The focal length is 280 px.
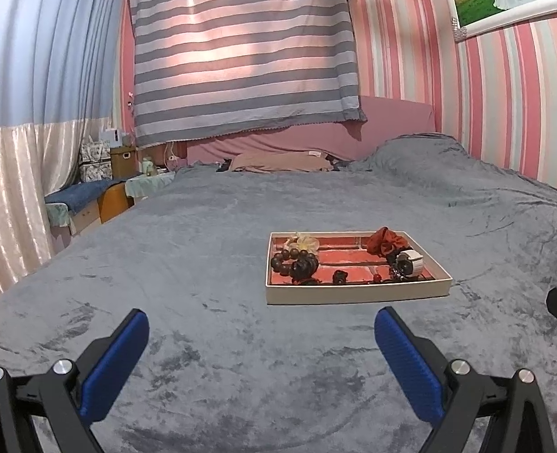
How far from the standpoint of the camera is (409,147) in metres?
1.641

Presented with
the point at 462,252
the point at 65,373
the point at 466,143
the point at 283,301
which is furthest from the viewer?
the point at 466,143

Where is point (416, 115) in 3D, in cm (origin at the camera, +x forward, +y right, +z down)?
(192.0, 113.1, -89.1)

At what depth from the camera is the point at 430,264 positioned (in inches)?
19.55

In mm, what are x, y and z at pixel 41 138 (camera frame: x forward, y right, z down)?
(1253, -1557, -594)

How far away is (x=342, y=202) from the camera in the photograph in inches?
39.89

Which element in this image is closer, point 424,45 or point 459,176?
point 459,176

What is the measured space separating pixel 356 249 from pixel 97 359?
605 millimetres

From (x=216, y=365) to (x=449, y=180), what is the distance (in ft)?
3.605

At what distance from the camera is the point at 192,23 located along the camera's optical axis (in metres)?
1.636

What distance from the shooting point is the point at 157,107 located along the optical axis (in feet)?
6.068

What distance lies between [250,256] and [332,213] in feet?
1.272

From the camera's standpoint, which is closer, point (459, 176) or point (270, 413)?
point (270, 413)

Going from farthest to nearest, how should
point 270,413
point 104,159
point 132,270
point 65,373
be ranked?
point 104,159
point 132,270
point 270,413
point 65,373

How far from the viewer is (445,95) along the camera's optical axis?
1.721 meters

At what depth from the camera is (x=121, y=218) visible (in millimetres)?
849

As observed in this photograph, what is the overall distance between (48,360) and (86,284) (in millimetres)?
222

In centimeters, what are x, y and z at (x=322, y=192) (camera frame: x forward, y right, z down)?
(115.4, 18.8, -14.5)

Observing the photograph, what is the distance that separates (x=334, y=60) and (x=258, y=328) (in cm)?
199.6

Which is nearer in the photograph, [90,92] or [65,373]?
[65,373]

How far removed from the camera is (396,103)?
6.300 ft

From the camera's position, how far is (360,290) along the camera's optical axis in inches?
16.38

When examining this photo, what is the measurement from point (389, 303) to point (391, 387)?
0.181 metres
